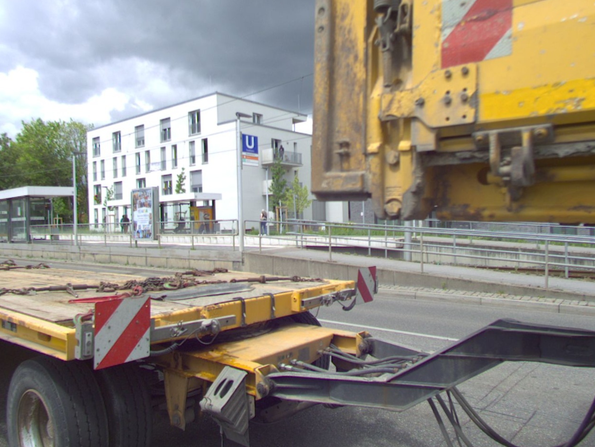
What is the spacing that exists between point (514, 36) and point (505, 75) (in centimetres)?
9

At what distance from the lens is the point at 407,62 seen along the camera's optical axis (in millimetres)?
1096

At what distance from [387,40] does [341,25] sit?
122 mm

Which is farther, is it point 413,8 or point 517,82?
point 517,82

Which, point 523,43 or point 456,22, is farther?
point 456,22

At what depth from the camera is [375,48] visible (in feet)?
3.87

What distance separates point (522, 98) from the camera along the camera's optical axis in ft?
3.74

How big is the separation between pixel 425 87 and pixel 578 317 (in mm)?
7996

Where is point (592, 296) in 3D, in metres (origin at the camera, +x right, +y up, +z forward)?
(5.10, -1.23, 8.61)

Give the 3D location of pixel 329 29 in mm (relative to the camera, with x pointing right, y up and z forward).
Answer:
(76, 463, 1173)

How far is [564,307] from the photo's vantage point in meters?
8.42

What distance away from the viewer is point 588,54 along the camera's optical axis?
8.80ft

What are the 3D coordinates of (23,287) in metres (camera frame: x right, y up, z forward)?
(-2.87, -0.65, 4.81)

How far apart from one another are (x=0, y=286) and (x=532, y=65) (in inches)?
211

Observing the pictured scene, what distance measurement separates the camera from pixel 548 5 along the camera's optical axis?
3.43ft

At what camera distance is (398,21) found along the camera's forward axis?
1051mm

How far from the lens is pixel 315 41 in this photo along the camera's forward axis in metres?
1.20

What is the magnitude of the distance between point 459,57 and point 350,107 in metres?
0.34

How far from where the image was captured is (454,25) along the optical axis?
4.31ft

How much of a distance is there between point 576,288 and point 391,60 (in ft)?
31.8

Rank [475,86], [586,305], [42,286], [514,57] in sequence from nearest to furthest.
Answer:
[514,57] < [475,86] < [42,286] < [586,305]

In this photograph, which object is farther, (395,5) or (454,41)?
(454,41)

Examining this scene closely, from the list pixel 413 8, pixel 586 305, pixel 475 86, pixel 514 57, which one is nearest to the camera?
pixel 413 8
